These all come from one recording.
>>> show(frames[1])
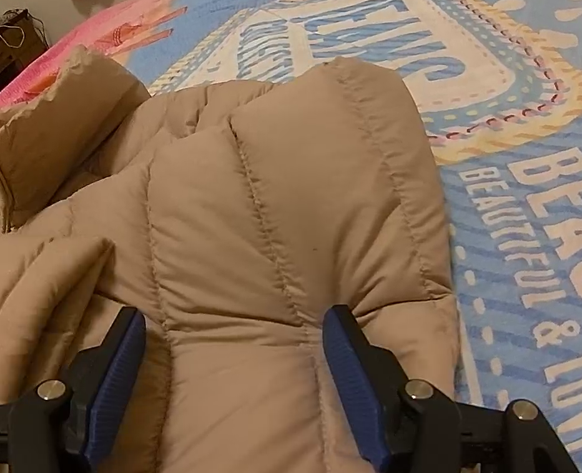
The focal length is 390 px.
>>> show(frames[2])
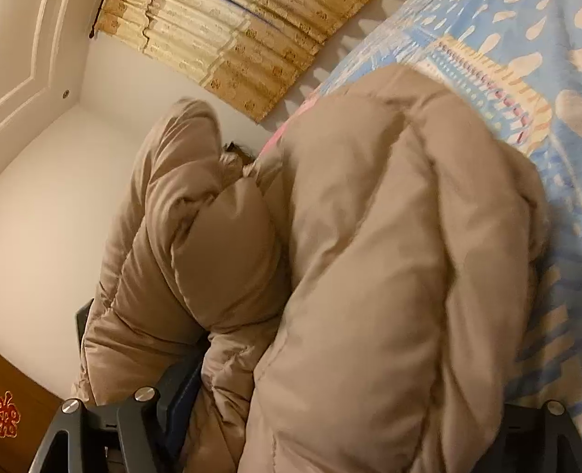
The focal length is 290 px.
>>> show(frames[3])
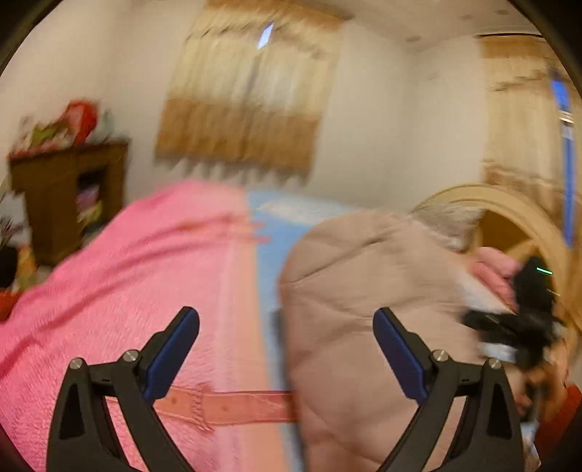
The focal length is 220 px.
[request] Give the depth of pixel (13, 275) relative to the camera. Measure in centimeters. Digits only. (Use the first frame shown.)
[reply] 10
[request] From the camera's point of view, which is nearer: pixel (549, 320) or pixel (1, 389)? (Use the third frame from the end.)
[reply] pixel (1, 389)
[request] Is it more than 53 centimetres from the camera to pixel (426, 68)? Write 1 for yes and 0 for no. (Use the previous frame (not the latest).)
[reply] 0
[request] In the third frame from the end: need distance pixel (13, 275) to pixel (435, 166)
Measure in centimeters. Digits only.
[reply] 15
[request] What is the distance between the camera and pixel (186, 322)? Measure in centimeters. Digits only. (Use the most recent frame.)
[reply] 10
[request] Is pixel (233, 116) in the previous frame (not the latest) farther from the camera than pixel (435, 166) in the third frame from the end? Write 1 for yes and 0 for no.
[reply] 1
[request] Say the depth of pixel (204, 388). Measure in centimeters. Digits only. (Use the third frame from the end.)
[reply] 10
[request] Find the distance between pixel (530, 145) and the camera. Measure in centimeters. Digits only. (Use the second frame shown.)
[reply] 10
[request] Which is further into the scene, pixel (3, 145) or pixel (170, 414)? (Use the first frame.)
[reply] pixel (3, 145)
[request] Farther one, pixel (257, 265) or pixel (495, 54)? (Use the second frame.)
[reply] pixel (495, 54)
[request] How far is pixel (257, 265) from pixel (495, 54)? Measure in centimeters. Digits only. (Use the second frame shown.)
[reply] 24
